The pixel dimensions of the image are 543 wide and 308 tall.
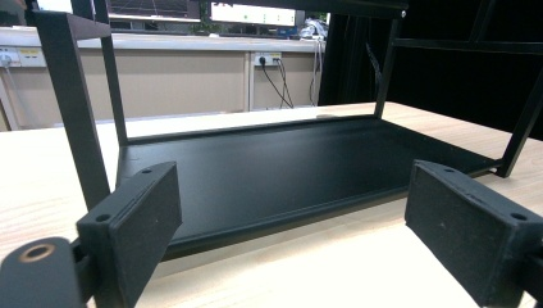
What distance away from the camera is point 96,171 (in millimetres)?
166

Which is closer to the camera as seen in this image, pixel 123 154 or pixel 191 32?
pixel 123 154

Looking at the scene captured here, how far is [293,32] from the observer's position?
1989 mm

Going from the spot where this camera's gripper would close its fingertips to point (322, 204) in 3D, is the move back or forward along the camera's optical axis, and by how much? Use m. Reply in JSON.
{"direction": "forward", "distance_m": 0.092}

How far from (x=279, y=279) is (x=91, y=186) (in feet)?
0.410

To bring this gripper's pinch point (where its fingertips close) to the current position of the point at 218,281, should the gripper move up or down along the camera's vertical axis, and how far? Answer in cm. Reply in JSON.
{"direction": "down", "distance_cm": 6.1}

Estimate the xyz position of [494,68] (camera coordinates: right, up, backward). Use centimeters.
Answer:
(73.1, 28.1, -90.1)

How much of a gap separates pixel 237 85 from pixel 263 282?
1529mm

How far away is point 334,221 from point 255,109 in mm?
1570

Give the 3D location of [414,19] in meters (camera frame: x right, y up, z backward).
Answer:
(0.597, 0.561, -1.150)

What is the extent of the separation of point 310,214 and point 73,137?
15.2 cm

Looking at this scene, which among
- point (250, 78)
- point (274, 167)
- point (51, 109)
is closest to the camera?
point (274, 167)

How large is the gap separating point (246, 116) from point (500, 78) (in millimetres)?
913

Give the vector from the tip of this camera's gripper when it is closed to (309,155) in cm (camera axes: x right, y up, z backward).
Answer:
(3.1, 0.6, -17.9)

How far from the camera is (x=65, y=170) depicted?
26.9 cm

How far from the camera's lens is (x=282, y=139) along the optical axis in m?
0.338

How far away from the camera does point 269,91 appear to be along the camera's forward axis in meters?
1.734

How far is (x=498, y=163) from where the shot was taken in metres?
0.284

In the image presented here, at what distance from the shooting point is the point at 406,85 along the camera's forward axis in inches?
47.60

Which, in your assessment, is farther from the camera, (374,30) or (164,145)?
(374,30)

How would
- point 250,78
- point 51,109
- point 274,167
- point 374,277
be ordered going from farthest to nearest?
point 250,78 → point 51,109 → point 274,167 → point 374,277

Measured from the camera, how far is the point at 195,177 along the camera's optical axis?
24.2cm

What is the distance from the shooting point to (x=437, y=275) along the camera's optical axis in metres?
0.164

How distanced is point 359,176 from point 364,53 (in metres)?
1.309

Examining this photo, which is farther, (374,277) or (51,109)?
(51,109)

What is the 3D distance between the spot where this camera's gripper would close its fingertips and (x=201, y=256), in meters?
0.092

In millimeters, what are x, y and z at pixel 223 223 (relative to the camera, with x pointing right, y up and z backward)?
(-32, -46, -187)
